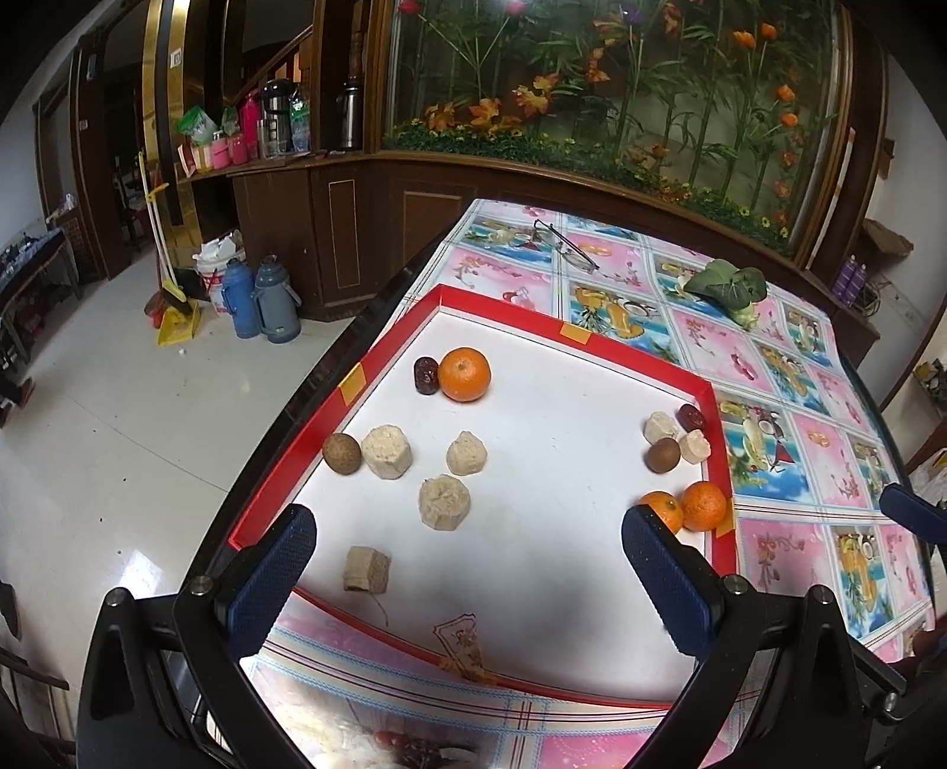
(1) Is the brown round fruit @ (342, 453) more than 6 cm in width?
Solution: Nope.
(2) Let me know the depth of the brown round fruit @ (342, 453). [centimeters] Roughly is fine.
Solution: Approximately 18 cm.
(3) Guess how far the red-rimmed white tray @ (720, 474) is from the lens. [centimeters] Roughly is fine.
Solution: Approximately 21 cm.
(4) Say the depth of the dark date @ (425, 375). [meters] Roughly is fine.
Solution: Approximately 0.24 m.
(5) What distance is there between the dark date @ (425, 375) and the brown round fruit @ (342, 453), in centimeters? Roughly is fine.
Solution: Approximately 8 cm.
